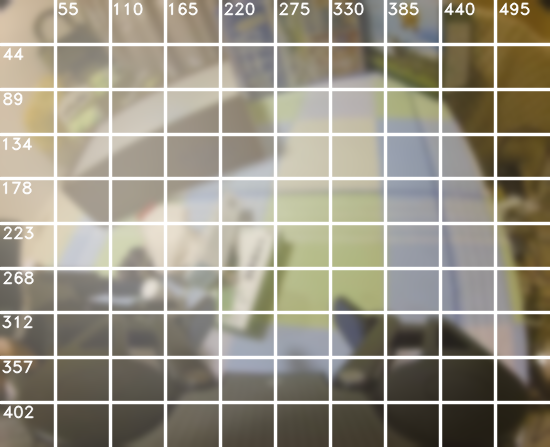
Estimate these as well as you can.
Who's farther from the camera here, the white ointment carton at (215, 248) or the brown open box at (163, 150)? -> The brown open box
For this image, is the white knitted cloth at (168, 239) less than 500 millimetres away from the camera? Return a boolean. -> True
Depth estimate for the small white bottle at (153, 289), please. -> About 249 millimetres
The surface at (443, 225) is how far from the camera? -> About 262 millimetres
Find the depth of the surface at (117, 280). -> About 244 millimetres
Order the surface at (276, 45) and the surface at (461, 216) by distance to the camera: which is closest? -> The surface at (461, 216)
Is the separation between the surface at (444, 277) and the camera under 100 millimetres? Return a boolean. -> False
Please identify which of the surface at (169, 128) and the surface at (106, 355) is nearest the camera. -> The surface at (106, 355)
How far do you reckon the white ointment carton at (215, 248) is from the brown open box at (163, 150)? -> About 195 millimetres
